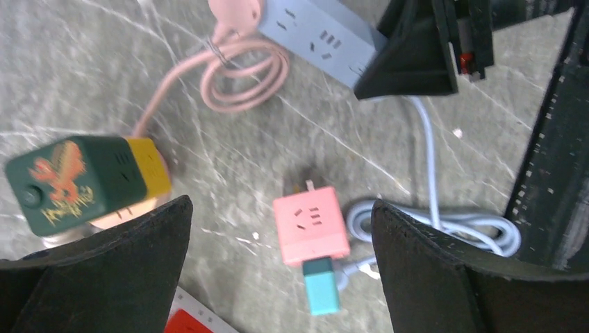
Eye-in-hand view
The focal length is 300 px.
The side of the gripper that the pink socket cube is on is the right.
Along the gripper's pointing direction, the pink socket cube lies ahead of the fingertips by 2 in.
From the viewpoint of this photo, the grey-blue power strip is 9 in away.
